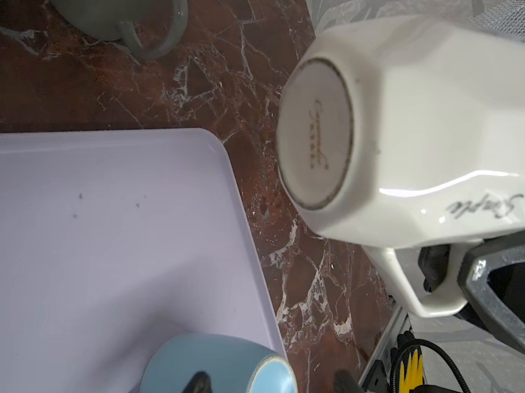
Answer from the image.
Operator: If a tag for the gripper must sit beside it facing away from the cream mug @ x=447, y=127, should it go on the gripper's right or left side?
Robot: left
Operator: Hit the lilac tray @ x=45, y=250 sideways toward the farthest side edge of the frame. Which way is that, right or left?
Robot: right
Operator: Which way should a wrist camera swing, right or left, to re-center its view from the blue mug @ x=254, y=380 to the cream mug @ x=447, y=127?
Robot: right
